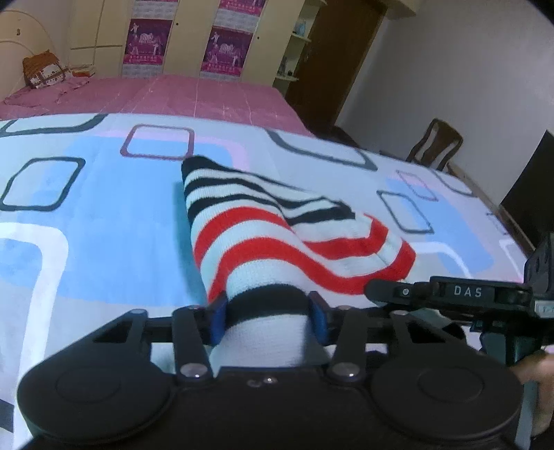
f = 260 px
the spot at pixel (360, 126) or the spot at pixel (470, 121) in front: the spot at pixel (470, 121)
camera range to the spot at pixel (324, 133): 3.1 metres
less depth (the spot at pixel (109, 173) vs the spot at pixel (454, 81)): the spot at pixel (109, 173)
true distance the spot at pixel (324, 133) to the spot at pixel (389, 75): 1.1 metres
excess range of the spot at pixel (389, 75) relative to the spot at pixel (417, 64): 0.4 metres
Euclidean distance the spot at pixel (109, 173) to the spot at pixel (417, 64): 3.0 metres
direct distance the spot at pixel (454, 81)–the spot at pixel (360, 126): 1.4 metres
